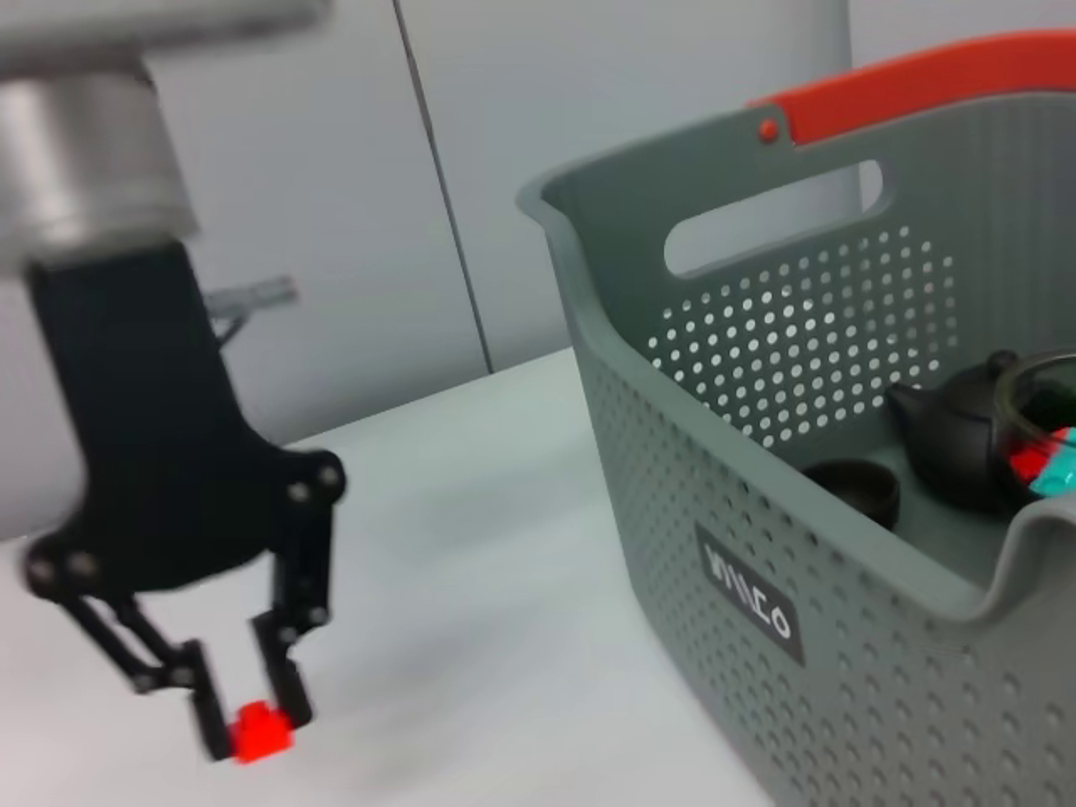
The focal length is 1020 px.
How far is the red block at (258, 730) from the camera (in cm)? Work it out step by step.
Real size: about 2.0 cm
Opposite edges: (231, 740), (288, 720)
Size in pixels = sqrt((288 - 231)^2 + (740 - 720)^2) = 60 px
Distance = focal length * real size / size in pixels = 1020 * 2.0 / 60 = 34.0 cm
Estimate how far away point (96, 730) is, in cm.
46.3
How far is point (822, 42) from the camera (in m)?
0.730
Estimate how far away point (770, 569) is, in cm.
27.3
